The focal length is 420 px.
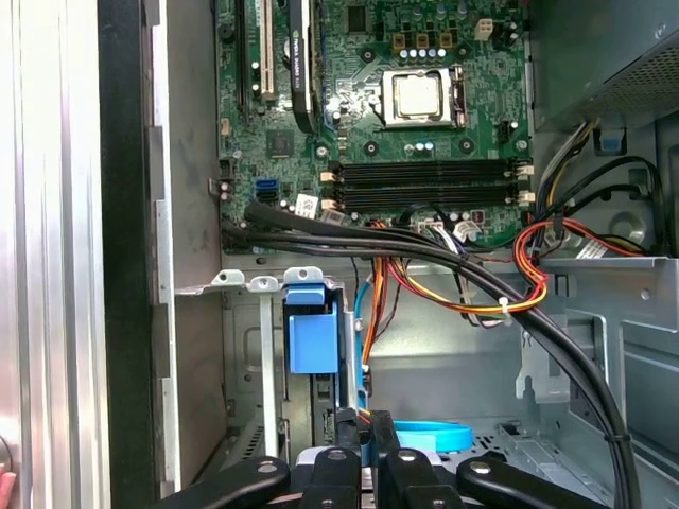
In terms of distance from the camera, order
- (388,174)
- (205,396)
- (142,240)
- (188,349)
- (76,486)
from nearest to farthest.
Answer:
(142,240), (188,349), (205,396), (388,174), (76,486)

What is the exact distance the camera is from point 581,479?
0.852ft

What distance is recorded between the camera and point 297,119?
0.914ft

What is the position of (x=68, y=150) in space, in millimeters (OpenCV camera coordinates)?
(-228, -92, 348)

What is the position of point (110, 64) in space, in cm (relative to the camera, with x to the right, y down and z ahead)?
(-9.5, -8.1, 17.3)

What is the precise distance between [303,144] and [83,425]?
0.296 m

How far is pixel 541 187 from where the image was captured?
321 millimetres

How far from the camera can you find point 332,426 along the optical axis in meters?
0.192

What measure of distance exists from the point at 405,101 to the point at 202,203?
173 millimetres

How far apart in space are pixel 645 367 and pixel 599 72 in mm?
173

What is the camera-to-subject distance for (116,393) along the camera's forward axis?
171mm

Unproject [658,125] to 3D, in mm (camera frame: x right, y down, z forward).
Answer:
(257, -108, 334)

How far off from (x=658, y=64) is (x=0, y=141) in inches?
18.71

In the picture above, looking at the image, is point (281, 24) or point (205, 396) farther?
point (281, 24)

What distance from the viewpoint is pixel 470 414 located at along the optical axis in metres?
0.342

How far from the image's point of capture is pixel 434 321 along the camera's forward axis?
1.132 feet

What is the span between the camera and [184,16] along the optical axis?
0.256m

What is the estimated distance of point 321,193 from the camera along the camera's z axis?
1.051 ft

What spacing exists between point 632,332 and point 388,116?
218 millimetres

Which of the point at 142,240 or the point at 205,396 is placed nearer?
the point at 142,240

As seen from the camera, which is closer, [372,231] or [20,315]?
[372,231]

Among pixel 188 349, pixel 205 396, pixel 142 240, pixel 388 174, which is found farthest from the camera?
pixel 388 174

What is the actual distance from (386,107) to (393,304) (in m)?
0.157
